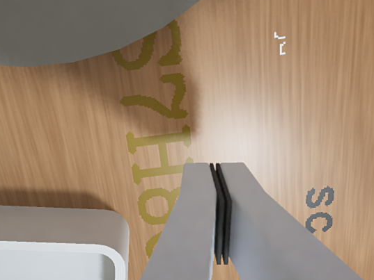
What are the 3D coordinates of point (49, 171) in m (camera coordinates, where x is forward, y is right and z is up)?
(0.147, -0.059, -0.014)

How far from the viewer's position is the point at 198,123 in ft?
0.475

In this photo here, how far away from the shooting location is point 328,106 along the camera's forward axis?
5.79 inches

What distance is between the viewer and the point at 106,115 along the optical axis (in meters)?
0.140

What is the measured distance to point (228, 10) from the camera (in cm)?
12.9

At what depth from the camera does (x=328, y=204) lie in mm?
165

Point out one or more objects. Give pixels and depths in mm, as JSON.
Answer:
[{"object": "tray", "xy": [19, 271], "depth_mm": 161}]

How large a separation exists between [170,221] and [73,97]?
78mm

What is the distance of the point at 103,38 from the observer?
115 millimetres

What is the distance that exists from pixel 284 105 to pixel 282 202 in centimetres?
4.7

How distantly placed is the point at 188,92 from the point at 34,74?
6.1 centimetres

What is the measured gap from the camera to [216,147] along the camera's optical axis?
149 mm

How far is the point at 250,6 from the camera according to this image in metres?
0.129

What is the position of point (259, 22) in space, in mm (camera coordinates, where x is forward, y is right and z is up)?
(132, 27, 45)
